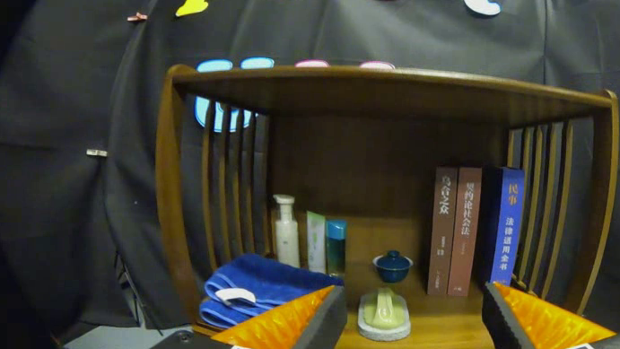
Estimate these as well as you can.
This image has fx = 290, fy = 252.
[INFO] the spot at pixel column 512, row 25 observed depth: 89.1 cm
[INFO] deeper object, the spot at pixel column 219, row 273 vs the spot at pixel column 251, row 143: the spot at pixel column 251, row 143
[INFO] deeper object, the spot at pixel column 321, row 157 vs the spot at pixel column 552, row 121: the spot at pixel column 321, row 157
